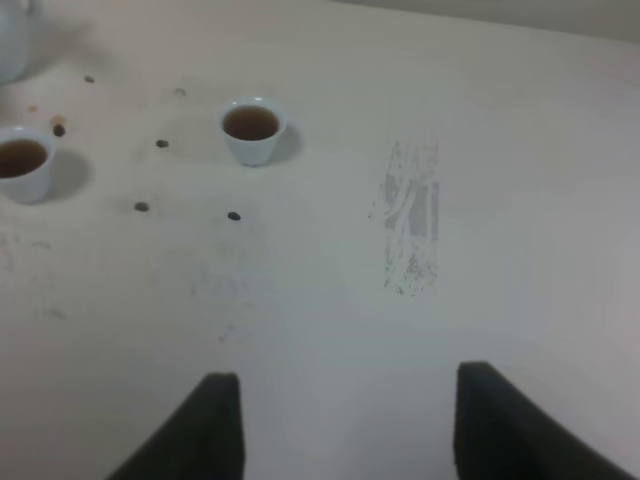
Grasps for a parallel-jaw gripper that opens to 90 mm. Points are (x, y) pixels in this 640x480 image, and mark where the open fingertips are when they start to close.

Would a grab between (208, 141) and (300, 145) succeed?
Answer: Yes

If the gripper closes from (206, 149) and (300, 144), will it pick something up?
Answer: Yes

